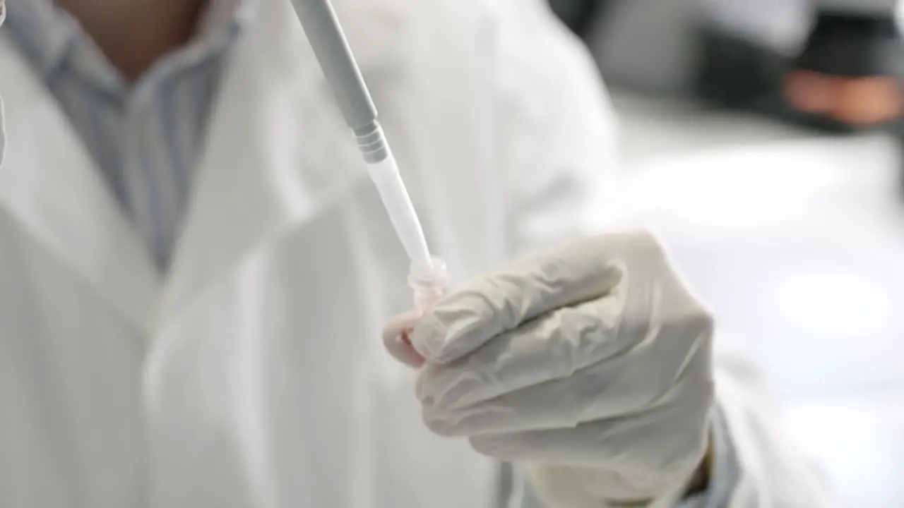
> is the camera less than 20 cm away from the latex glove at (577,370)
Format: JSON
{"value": false}
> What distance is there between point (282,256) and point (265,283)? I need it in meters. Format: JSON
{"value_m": 0.014}
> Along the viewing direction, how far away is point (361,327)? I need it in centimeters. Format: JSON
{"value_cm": 58.7}
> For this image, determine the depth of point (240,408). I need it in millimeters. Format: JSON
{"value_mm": 562}
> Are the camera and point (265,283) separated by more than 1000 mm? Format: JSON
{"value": false}
